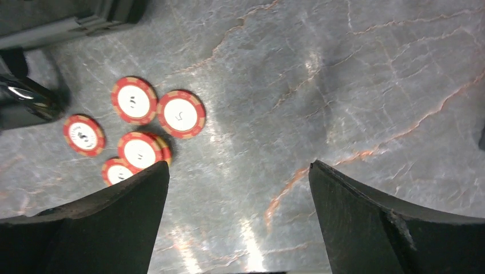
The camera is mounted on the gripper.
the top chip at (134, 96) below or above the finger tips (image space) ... above
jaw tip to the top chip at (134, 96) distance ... 10.8 cm
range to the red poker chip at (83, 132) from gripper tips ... 15.6 cm
